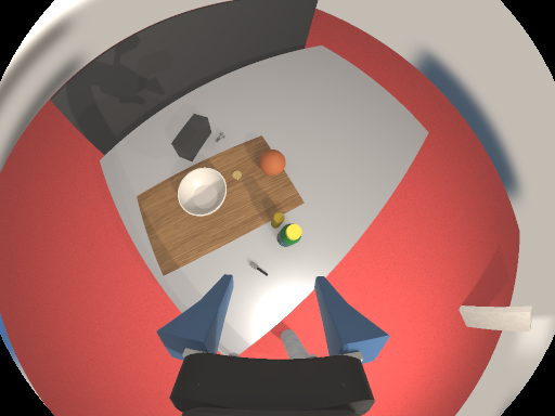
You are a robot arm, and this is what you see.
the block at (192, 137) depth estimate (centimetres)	42.5
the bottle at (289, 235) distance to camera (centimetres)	35.8
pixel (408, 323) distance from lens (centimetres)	104.4
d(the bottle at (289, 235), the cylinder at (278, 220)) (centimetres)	5.1
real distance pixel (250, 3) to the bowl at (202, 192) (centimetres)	77.1
